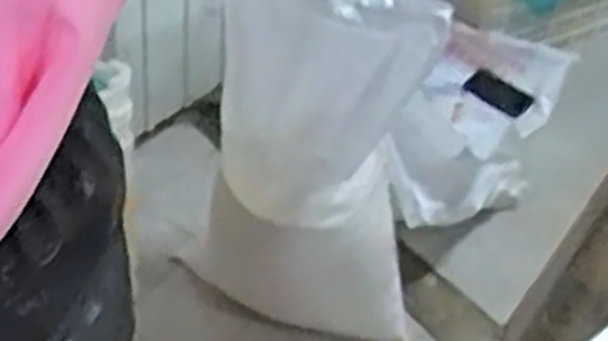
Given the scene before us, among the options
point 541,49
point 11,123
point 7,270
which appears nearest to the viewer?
point 11,123

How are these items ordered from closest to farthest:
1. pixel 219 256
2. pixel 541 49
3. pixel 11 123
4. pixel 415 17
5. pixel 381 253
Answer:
pixel 11 123, pixel 415 17, pixel 381 253, pixel 219 256, pixel 541 49

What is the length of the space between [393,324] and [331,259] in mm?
161

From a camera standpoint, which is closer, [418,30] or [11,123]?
[11,123]

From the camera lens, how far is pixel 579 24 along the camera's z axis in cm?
245.1

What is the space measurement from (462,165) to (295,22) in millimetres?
442

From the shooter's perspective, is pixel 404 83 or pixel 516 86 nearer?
pixel 404 83

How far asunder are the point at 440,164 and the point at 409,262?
0.699ft

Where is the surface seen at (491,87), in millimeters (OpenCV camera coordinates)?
(441, -194, 2314)

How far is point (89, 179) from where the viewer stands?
0.32m

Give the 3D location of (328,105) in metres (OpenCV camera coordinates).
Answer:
(0.035, -0.094, 1.416)

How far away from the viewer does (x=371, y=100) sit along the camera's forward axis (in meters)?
1.40

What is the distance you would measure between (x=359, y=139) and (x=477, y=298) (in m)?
0.59

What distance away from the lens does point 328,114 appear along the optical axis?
4.670ft

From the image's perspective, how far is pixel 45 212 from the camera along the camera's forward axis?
0.31 metres

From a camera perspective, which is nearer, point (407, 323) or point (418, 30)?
point (418, 30)

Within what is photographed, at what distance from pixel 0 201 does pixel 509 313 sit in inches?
65.89

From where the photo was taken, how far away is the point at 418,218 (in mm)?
1576

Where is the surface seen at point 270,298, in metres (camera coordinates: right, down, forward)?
(-0.058, 0.222, 1.715)

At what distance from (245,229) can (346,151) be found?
346 mm

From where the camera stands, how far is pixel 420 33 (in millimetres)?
1319

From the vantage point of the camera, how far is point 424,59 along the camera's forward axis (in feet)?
4.43

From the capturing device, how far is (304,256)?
5.356ft
